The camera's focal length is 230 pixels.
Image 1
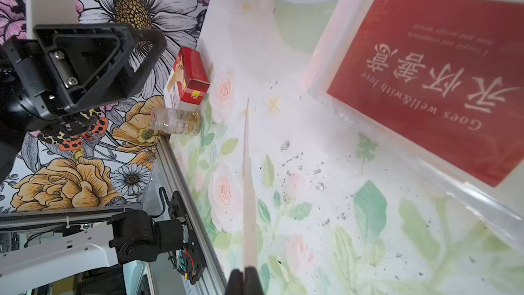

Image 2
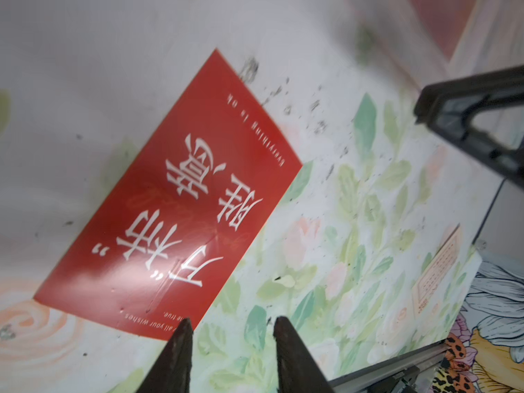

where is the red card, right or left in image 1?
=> right
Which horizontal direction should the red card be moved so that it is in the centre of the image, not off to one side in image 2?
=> right
